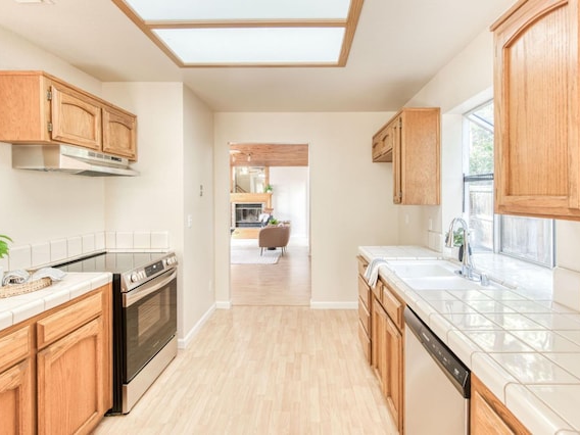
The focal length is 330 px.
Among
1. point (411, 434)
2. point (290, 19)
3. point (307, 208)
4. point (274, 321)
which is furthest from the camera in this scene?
point (307, 208)

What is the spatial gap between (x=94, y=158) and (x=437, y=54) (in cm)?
266

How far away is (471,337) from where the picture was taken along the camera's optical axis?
1.14 metres

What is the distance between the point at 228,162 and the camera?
4.26 m

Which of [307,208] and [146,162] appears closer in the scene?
[146,162]

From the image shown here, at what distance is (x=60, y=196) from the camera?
2.53m

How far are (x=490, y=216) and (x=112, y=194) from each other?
3.20 m

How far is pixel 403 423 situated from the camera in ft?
5.99

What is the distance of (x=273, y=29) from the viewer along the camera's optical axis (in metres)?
2.16

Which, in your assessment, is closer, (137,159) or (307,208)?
(137,159)

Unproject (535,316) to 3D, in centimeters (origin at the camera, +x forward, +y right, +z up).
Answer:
(135, 100, -40)

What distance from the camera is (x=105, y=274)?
6.83ft

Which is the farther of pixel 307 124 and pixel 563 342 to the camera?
pixel 307 124

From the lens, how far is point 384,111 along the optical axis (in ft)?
13.6

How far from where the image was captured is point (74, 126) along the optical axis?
223 cm

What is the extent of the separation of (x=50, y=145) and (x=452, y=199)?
9.91 feet

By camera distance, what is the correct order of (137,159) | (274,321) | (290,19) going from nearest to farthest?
(290,19), (137,159), (274,321)

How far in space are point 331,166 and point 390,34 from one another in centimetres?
209

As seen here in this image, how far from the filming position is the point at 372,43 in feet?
7.62

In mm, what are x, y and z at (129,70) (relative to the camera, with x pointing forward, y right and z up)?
(2797, -1360, 1240)

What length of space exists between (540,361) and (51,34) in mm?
3076

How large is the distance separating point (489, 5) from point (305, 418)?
2.71 meters

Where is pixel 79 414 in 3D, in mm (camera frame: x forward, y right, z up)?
(1822, -1162, -1083)
